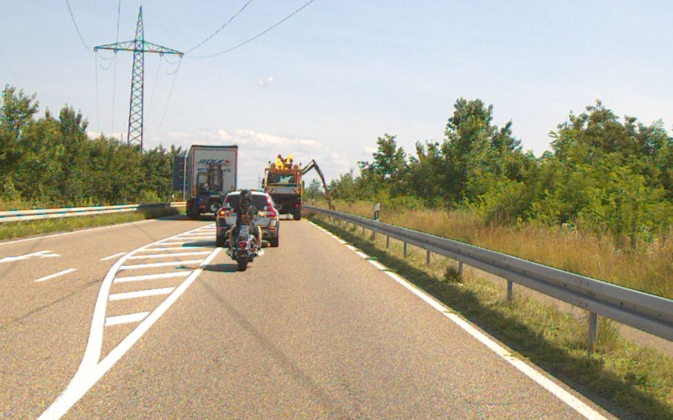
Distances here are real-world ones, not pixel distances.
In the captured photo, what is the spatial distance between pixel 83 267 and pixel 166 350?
11.9m

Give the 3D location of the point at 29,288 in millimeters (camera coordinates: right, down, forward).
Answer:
(-4841, 1169, 17466)

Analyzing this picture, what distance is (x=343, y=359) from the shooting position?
10607mm

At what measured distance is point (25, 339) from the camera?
37.6 ft

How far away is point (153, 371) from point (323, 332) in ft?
11.1

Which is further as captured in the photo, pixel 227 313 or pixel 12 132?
pixel 12 132

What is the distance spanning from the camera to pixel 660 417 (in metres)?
7.85

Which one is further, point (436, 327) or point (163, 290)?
point (163, 290)

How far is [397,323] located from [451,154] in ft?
176

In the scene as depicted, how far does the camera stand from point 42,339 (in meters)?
11.5

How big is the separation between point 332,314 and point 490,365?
4.36 meters

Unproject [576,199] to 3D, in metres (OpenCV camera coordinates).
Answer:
(7.45, -0.32, 34.67)

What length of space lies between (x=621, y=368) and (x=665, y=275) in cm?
962

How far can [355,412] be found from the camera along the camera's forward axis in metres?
7.96

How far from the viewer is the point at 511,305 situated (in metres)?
15.0

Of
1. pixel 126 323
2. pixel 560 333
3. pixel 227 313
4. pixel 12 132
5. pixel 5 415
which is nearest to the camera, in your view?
pixel 5 415

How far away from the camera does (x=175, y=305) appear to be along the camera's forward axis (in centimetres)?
1521

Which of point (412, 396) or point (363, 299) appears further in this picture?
point (363, 299)

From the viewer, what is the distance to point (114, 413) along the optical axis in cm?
774

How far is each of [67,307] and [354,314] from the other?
3791 millimetres

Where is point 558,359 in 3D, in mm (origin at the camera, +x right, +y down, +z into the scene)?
(2097, 1342, 10583)

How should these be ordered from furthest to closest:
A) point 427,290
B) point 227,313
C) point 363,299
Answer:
point 427,290
point 363,299
point 227,313

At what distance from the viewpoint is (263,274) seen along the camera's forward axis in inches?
839
